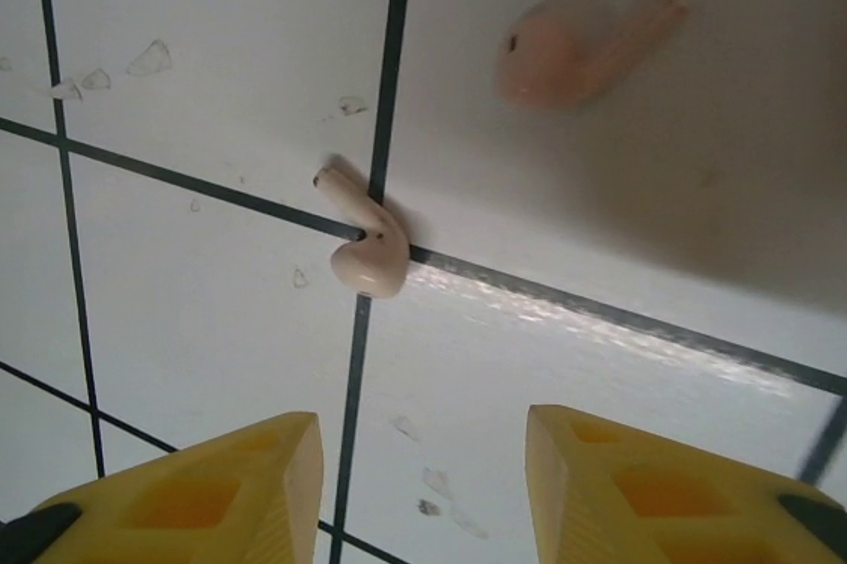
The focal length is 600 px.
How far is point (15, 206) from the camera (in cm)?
18.9
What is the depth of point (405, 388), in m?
0.150
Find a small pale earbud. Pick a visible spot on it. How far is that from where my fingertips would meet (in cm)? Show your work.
Where the fingertips would meet: pixel (421, 440), depth ≈ 9.3 cm
Small pale earbud: pixel (370, 263), depth ≈ 12.7 cm
Ahead = object depth - fingertip depth = 12.7 - 9.3 = 3.4 cm
Right of the fingertips ≈ -1.0 cm
Down from the fingertips ≈ -2.5 cm
Distance = sqrt(ahead^2 + right^2 + down^2) = sqrt(3.4^2 + (-1.0)^2 + (-2.5)^2) = 4.3 cm
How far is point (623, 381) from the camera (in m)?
0.125
